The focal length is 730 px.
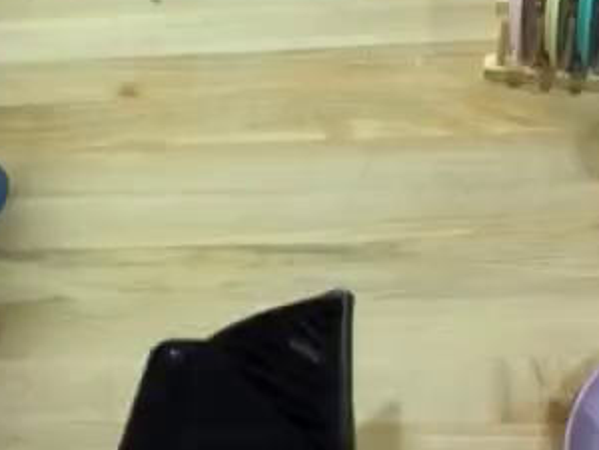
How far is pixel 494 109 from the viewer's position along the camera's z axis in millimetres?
592

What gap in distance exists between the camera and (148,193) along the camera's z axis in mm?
615

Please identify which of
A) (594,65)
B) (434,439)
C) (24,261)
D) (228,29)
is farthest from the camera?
(228,29)

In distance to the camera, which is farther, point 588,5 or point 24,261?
point 24,261

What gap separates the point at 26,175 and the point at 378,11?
1.105ft

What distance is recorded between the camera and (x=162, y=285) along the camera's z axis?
0.580m

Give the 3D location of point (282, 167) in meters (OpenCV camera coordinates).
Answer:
(-0.013, -0.047, 0.604)

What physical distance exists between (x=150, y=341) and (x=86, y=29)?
31.4 centimetres

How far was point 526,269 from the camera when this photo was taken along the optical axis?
1.748 ft

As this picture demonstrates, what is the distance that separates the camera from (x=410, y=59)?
62.6 cm

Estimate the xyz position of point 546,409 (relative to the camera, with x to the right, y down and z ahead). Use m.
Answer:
(0.172, 0.128, 0.492)

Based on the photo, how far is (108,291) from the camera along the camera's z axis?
0.586 metres

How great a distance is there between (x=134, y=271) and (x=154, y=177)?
8.3 cm

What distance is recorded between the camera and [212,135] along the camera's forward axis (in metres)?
0.628

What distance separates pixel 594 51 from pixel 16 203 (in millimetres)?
481

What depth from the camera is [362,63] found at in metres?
0.632

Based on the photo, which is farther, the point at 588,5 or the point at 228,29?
the point at 228,29

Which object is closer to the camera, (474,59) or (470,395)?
(470,395)

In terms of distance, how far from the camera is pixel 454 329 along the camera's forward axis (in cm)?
52.5

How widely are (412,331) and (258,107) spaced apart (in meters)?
0.237

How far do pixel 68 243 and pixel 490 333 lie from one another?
1.132ft

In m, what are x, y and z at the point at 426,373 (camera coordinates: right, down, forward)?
(0.092, 0.107, 0.516)

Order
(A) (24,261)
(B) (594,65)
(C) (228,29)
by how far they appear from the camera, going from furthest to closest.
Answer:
(C) (228,29) → (A) (24,261) → (B) (594,65)
